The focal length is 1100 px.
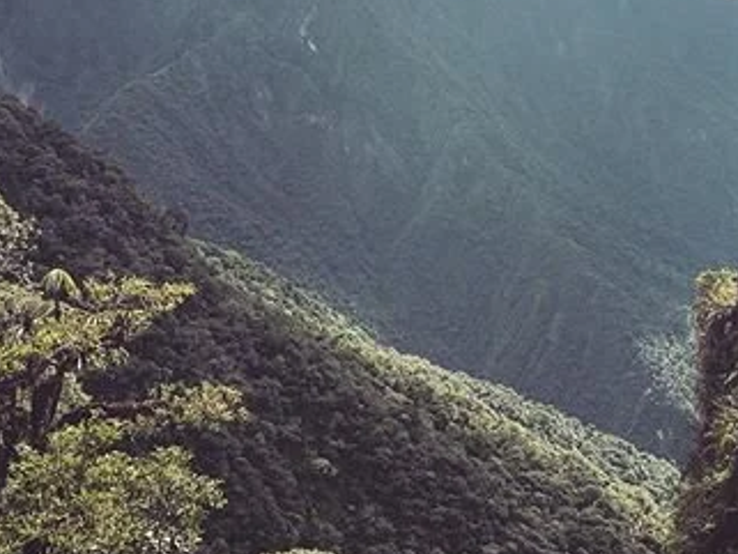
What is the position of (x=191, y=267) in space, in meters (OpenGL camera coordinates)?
(-12.13, 0.69, -77.03)

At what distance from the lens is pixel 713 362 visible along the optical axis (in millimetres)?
25320

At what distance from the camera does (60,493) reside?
12.7 metres

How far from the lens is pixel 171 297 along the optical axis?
14.5m

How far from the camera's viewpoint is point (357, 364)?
7950cm

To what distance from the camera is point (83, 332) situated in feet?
43.7

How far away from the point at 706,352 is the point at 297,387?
4483cm

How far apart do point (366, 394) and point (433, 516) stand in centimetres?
1117

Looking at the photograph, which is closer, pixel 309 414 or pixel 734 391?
pixel 734 391

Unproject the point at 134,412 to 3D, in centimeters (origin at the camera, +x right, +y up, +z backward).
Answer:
(-328, -190, -1588)

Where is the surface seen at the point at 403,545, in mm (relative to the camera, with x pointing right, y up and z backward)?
(1954, -14654, -60886)

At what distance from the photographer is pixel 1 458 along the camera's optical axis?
535 inches

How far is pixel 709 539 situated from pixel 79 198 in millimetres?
59159

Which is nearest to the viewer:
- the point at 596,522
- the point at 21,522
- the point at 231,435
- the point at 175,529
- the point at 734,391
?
the point at 21,522

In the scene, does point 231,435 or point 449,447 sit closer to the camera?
point 231,435

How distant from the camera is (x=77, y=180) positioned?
7405cm

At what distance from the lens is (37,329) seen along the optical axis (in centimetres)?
1357

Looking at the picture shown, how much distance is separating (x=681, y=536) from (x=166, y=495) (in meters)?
10.8

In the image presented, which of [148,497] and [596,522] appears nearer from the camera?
[148,497]

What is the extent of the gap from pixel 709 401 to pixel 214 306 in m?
50.2

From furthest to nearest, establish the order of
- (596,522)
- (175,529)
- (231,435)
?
(596,522), (231,435), (175,529)

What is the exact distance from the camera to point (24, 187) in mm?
70426

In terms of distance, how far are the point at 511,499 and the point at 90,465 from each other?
189 feet
